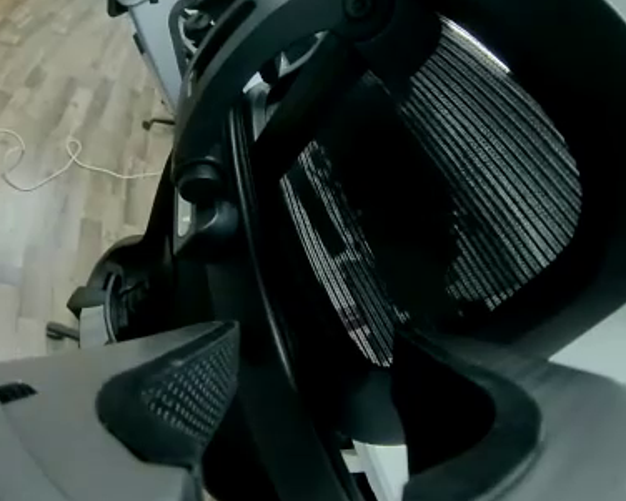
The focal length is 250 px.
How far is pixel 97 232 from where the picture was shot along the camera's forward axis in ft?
2.972

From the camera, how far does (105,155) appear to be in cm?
103.2

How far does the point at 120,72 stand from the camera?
4.058 feet

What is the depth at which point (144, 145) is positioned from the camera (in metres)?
1.264

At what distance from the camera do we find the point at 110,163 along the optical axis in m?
1.046

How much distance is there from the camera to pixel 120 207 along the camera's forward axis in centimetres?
103.8

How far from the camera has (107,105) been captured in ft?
3.614

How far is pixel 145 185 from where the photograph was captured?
47.11 inches

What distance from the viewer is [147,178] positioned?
47.96 inches
